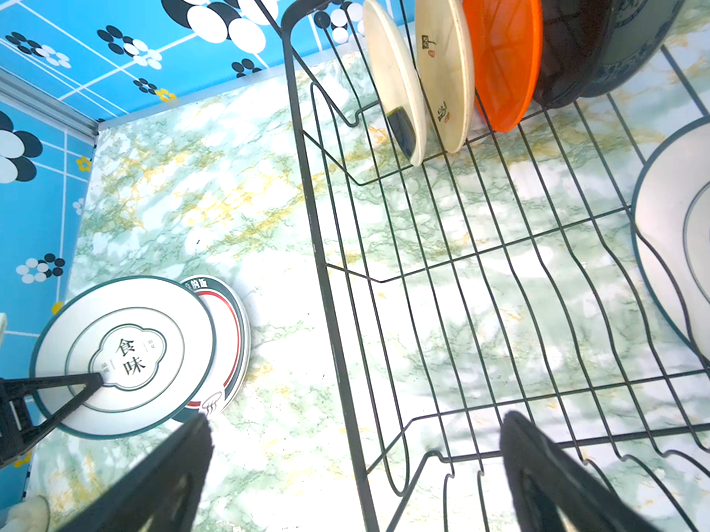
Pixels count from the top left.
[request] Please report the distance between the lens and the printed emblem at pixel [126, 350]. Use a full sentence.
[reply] In camera coordinates, the printed emblem at pixel [126, 350] has a depth of 37.6 centimetres.
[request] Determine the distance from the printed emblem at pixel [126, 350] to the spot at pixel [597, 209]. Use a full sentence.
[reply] The real-world distance between the printed emblem at pixel [126, 350] and the spot at pixel [597, 209] is approximately 56.0 centimetres.
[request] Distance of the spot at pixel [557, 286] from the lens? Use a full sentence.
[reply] The camera depth at the spot at pixel [557, 286] is 29.7 centimetres.
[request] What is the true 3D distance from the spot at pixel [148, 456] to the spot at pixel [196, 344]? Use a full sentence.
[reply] The Euclidean distance from the spot at pixel [148, 456] to the spot at pixel [196, 344] measures 34.9 centimetres.
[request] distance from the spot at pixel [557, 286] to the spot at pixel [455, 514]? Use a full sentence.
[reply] Measured point to point, the spot at pixel [557, 286] and the spot at pixel [455, 514] are 22.8 centimetres apart.
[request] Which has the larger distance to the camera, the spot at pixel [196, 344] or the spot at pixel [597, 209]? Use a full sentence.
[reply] In terms of distance to the camera, between the spot at pixel [196, 344] and the spot at pixel [597, 209] the larger belongs to the spot at pixel [196, 344].
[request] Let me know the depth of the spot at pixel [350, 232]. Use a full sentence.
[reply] The camera sees the spot at pixel [350, 232] at a depth of 37.8 centimetres.
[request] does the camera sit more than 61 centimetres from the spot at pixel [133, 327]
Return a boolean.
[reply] False
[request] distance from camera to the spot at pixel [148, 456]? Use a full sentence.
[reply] The z-distance from the camera to the spot at pixel [148, 456] is 7.8 centimetres.
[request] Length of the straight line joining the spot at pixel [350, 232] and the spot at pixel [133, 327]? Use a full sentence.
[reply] Going straight from the spot at pixel [350, 232] to the spot at pixel [133, 327] covers 30.7 centimetres.
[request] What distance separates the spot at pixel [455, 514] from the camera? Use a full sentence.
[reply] The range from the camera to the spot at pixel [455, 514] is 29.0 centimetres.
